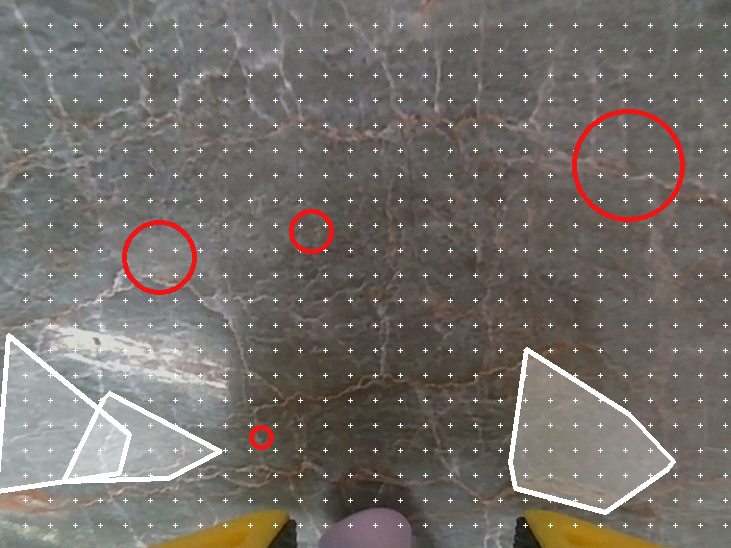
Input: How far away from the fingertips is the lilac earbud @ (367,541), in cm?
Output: 0.7 cm, roughly.
